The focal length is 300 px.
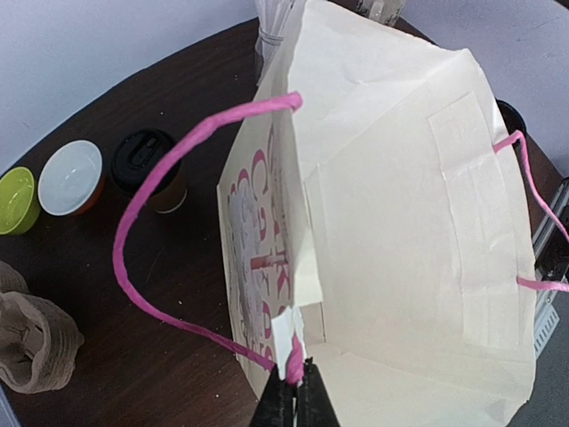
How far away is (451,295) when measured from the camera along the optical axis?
0.563ft

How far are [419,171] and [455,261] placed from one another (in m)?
0.064

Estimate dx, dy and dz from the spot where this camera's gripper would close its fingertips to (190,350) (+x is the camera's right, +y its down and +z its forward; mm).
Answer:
(-127, 106, 238)

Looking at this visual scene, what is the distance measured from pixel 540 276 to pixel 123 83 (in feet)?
2.753

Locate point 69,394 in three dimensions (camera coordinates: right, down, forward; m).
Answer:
(-0.311, 0.240, 0.289)

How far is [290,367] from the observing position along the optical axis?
79 mm

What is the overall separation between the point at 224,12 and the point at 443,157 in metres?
0.552

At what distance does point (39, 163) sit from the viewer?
39.6 centimetres

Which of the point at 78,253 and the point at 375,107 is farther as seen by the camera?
the point at 78,253

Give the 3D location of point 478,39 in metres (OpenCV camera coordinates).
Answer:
(0.432, -0.424, 0.513)

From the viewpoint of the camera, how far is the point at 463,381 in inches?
6.04

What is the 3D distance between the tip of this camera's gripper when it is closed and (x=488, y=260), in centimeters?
13.4

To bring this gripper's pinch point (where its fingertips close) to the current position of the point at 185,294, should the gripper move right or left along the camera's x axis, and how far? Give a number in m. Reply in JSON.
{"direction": "left", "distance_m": 0.137}

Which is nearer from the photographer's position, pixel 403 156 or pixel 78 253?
pixel 403 156

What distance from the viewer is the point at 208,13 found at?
472 millimetres

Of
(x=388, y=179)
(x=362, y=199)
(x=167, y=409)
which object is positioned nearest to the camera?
(x=388, y=179)

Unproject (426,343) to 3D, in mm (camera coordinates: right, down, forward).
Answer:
(94, 85, 184)

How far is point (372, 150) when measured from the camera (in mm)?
218

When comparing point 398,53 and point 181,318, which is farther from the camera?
point 181,318

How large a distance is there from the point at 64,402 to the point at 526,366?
0.515m

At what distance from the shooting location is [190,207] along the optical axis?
0.392 m

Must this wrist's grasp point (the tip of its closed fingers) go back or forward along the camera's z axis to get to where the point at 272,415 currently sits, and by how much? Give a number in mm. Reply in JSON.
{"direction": "back", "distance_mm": 32}

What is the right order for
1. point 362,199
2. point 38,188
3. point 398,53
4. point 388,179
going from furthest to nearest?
point 38,188
point 362,199
point 388,179
point 398,53

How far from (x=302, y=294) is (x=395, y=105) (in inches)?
6.16

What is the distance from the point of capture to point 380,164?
8.47 inches

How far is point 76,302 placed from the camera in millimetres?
334

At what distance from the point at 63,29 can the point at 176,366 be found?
0.532 metres
